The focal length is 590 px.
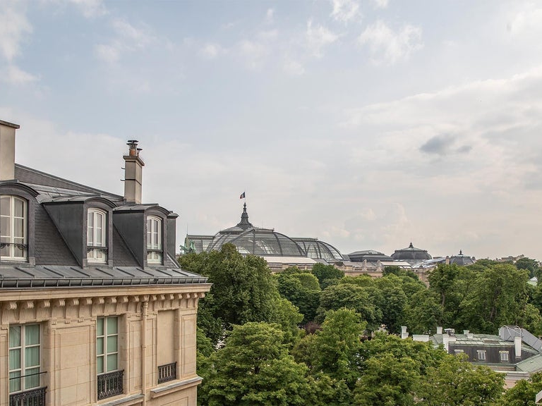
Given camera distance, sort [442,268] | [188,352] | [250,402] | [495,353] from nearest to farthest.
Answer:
[188,352], [250,402], [495,353], [442,268]

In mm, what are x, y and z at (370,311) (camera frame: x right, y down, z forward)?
(12372, 13505, 72981)

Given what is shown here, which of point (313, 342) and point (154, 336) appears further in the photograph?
point (313, 342)

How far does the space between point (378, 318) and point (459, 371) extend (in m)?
44.3

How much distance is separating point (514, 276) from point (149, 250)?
61.8 m

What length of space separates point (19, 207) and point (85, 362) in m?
4.03

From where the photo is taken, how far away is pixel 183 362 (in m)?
17.8

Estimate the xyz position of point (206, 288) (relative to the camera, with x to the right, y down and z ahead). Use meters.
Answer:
(-2.01, 2.67, 18.40)

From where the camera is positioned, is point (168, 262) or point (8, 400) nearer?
point (8, 400)

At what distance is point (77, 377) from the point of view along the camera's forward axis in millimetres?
13946

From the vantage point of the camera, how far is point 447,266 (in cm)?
7430

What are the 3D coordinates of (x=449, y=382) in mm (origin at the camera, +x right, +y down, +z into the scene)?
(9952, 9991, 32726)

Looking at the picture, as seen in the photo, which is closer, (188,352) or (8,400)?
(8,400)

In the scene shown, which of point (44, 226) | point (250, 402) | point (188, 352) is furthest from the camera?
point (250, 402)

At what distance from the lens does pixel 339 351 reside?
3914cm

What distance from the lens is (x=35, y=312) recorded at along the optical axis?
12.8m

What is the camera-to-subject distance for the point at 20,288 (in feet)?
39.9

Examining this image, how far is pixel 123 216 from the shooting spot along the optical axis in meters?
17.3

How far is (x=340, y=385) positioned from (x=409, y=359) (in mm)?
4503

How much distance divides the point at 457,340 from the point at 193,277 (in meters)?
43.5

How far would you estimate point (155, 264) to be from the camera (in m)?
17.9

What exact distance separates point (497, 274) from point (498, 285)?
4.46ft

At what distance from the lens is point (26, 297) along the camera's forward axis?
12320mm
